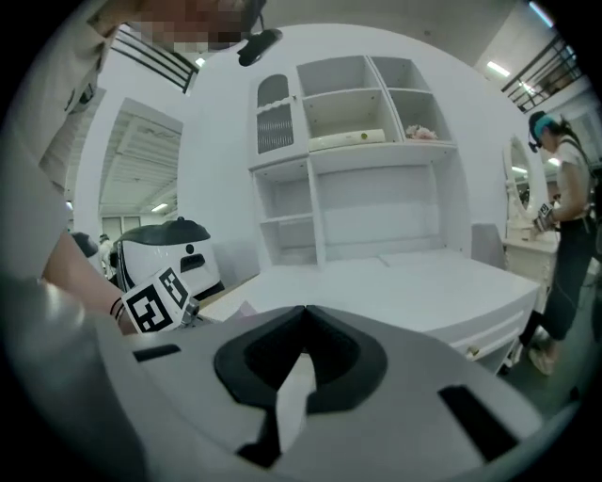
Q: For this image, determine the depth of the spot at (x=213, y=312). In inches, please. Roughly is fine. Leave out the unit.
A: 13
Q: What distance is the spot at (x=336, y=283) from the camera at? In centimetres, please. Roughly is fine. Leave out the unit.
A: 46
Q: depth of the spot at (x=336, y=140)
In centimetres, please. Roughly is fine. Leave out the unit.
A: 50
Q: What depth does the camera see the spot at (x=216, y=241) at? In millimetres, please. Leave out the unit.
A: 1037
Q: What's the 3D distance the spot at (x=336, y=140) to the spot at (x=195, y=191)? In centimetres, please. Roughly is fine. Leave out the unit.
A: 124
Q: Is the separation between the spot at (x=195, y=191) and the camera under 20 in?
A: no
